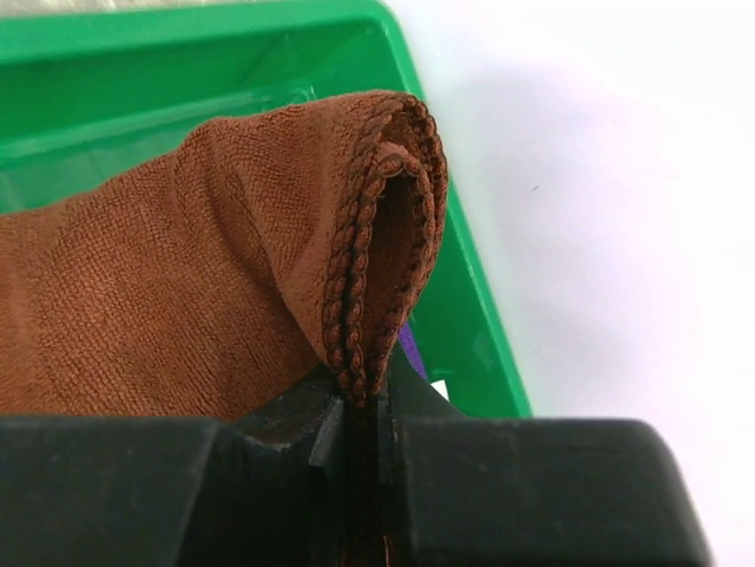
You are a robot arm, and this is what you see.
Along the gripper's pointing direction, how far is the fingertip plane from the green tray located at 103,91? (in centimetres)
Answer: The remaining forward travel before the fingers are even with the green tray located at 103,91 is 6.8 centimetres.
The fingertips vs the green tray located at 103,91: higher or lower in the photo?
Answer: In the photo, the fingertips appear lower than the green tray located at 103,91.
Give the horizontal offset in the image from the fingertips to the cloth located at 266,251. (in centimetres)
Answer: The lateral move that lines the hand up with the cloth located at 266,251 is 2.5 centimetres to the left.
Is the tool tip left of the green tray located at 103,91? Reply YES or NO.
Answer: NO
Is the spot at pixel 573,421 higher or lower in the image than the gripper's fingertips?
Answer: The spot at pixel 573,421 is lower in the image.
